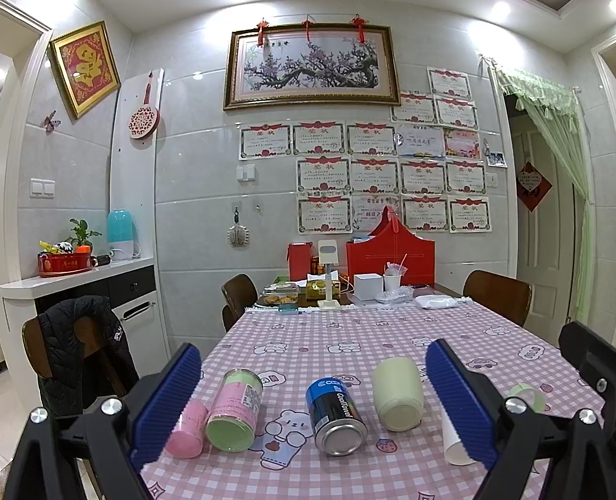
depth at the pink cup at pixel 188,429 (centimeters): 29
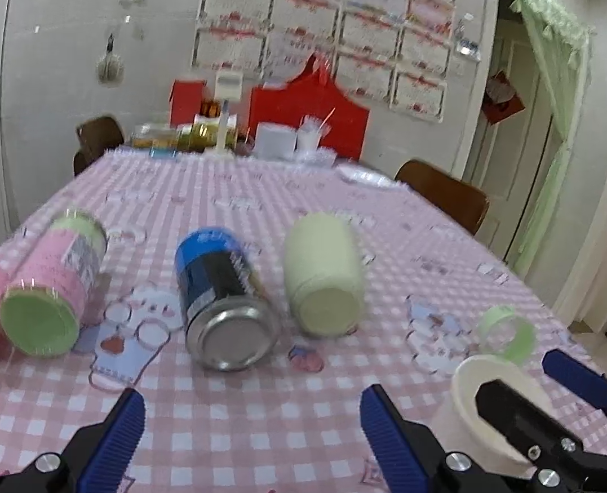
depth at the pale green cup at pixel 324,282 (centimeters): 26
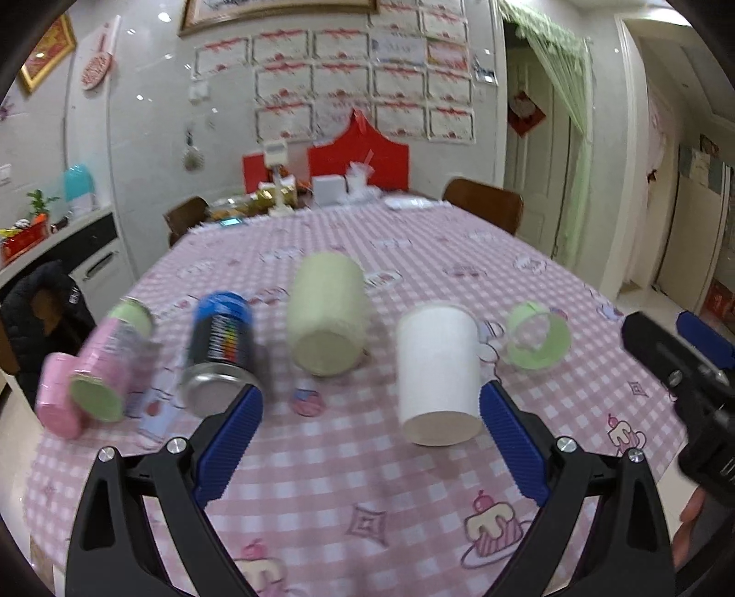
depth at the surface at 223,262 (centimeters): 48
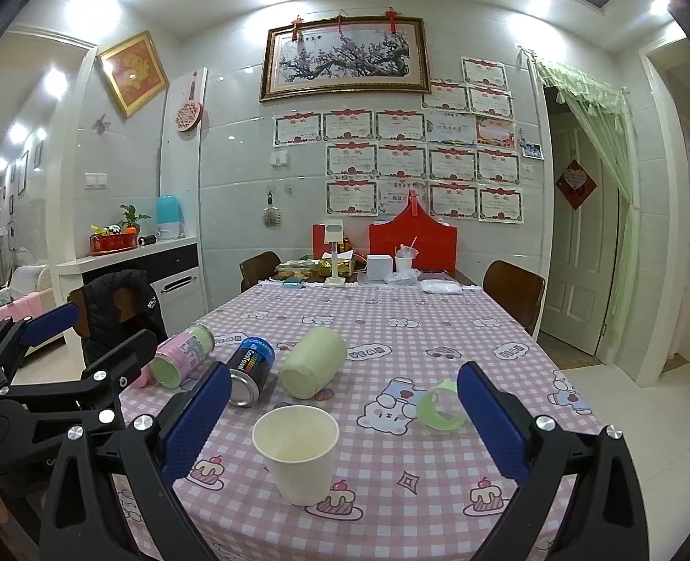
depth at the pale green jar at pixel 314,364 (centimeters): 37
